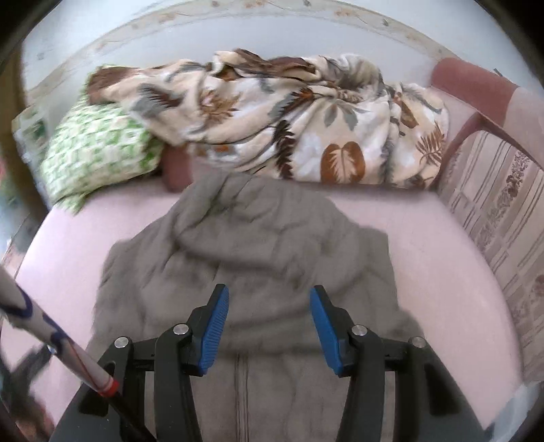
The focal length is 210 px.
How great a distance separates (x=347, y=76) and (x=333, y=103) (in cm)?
14.8

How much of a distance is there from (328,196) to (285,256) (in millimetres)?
312

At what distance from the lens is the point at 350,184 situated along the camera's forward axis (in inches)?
21.05

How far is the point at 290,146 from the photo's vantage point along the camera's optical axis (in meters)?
0.45

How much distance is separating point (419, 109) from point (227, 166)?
2.028ft

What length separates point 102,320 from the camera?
211 mm

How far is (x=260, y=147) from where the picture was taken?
44.3 centimetres

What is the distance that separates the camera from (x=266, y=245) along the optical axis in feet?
0.81

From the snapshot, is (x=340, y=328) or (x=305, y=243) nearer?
(x=340, y=328)

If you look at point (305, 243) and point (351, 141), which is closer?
point (305, 243)

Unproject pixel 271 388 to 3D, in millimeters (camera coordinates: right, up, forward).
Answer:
(1, -178, 194)

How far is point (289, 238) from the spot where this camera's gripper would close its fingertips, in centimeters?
13.1

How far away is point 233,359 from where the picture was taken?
0.22 meters

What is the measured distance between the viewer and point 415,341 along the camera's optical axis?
63mm

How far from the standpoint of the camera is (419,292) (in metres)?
0.31

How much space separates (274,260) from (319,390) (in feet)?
0.55

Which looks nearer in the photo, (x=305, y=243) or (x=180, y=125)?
(x=305, y=243)

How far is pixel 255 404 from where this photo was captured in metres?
0.18

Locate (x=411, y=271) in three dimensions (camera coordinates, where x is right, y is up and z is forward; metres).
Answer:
(0.285, -0.074, 0.347)

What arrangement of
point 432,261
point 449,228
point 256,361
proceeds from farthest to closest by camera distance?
1. point 449,228
2. point 432,261
3. point 256,361

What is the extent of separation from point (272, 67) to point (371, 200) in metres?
0.45

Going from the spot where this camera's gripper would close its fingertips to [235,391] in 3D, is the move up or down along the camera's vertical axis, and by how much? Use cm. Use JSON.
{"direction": "down", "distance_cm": 14.5}

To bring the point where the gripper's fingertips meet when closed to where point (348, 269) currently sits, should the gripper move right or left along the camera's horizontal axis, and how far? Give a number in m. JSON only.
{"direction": "right", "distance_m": 0.087}

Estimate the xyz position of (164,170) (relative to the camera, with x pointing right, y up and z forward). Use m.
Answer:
(-0.291, 0.177, 0.504)

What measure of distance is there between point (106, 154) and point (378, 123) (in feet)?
2.21

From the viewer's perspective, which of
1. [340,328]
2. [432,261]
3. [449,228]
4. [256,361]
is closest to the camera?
[340,328]

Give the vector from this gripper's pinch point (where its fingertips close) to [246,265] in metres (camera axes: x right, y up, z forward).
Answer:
(-0.028, 0.001, 0.108)
